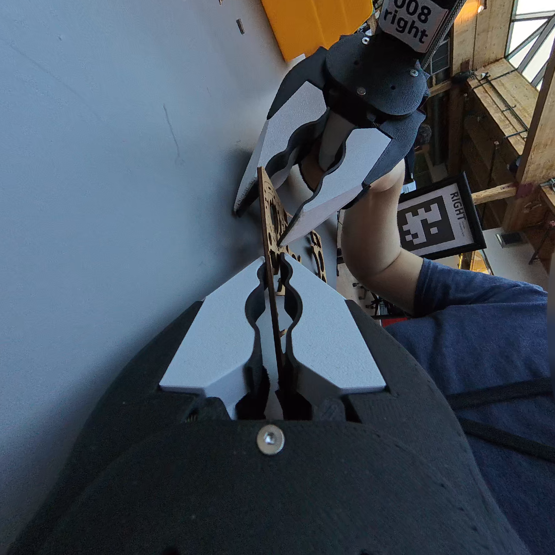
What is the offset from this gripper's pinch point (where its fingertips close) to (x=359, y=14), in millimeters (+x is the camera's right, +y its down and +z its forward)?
(85, -258, 88)

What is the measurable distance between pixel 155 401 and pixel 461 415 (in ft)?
1.049

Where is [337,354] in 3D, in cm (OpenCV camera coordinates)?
(1.9, 2.4, 7.3)

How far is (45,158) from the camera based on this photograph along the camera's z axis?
0.236 feet

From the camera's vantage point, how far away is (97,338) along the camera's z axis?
0.249ft

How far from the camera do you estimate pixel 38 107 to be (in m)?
0.072

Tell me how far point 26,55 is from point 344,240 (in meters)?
0.366

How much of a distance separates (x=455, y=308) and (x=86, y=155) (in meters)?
0.445

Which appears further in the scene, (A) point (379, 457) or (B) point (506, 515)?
(B) point (506, 515)

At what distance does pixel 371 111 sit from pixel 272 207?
0.309ft

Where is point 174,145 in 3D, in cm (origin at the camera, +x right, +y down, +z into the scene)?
(-5.2, -6.6, 11.7)

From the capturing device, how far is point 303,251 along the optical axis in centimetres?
24.5

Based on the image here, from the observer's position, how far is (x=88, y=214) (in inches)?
3.13

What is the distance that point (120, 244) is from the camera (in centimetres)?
8.7

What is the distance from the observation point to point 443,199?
2.475 feet

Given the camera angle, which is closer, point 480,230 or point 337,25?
point 337,25

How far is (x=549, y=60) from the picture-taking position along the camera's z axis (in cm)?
297.1

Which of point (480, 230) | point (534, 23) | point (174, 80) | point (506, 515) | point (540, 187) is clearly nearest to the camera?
point (174, 80)

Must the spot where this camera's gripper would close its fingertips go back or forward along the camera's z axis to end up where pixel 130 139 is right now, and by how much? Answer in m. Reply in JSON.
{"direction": "back", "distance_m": 0.056}

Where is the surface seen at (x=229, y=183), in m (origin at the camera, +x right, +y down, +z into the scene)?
(-0.031, -0.062, 0.153)

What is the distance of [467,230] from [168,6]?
88.5cm

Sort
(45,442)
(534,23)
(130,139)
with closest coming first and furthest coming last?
(45,442) → (130,139) → (534,23)

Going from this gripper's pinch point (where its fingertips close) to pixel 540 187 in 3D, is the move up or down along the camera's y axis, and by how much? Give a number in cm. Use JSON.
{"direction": "up", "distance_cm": 154.8}

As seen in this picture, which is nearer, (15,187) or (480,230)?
(15,187)

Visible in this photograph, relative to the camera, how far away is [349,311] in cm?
9.0

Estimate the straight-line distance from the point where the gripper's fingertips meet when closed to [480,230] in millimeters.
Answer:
840

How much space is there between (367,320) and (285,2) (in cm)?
34.5
